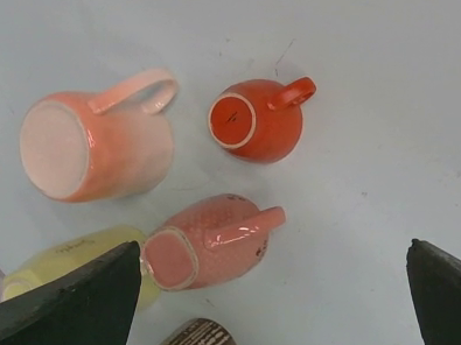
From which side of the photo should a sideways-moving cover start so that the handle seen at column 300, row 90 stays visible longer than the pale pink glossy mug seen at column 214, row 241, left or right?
left

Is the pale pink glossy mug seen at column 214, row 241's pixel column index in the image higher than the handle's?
no

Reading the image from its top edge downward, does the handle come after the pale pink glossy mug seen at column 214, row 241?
no

